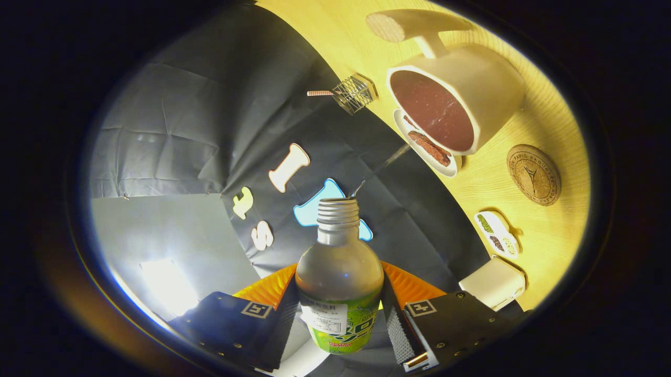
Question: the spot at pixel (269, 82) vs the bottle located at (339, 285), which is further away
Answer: The spot at pixel (269, 82)

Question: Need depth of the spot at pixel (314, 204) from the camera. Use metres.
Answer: 0.760 metres

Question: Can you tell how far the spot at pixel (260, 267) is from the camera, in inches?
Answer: 38.8 inches

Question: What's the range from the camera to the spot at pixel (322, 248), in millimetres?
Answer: 104 millimetres

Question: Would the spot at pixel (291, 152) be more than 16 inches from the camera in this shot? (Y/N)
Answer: Y

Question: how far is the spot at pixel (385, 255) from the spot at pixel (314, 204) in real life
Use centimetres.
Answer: 39.3 centimetres

